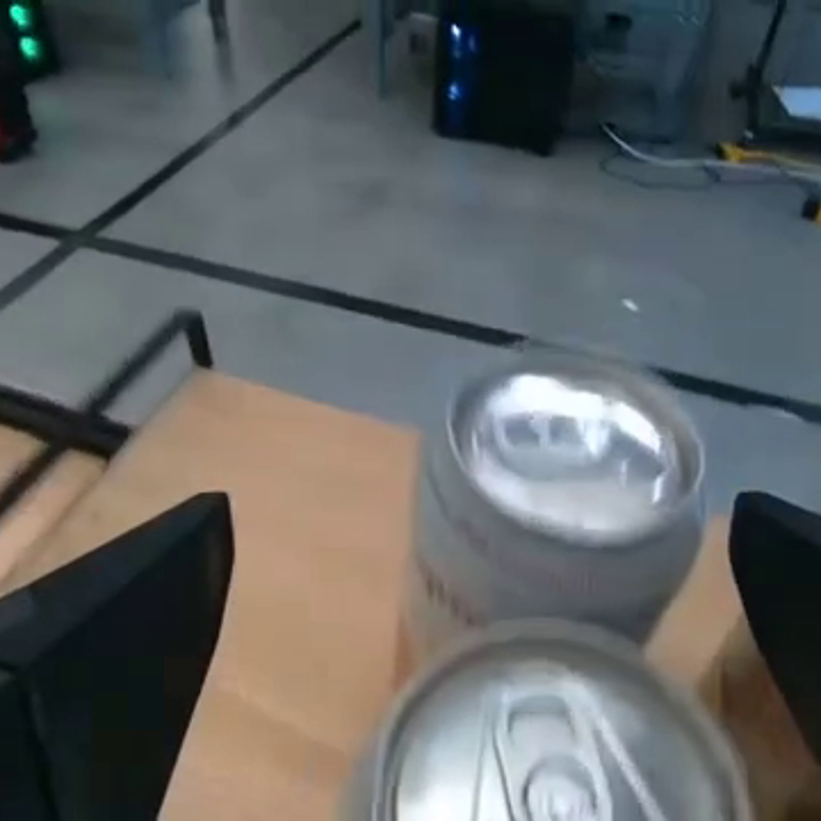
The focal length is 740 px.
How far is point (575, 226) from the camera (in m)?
2.33
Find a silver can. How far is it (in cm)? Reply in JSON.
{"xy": [559, 500], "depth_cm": 14.7}
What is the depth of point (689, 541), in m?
0.15
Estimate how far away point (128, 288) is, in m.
2.02
